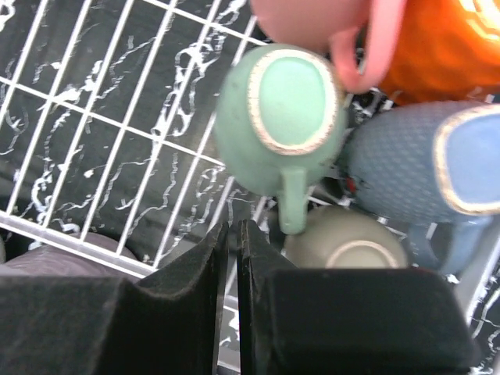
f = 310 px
how far ahead along the gripper direction is the dish rack at (216, 21)
Report lengths in mm. Digits only.
Answer: 178
Relative to the TCP, is the green mug at (282, 117) off to the right? True or false?
Answer: true
Am I to the right of the blue-grey mug at (419, 166), meaning I should slide left? True or false?
Answer: false
right shift needed to reach the orange mug at (445, 60)? True or false?
Answer: true
Which way should the end effector shift to line up with the pink mug at (313, 25), left or right?
Answer: right
Does the dish rack at (216, 21) appear on the left or right relative to the tool tip?
Answer: left
How much does the wrist need to advance for the fingertips to be even with the orange mug at (445, 60) (mm)? Digits only.
Answer: 52
Would moving the gripper 50mm in its pointing direction leave it still before the pink mug at (313, 25)? True or false?
Answer: true
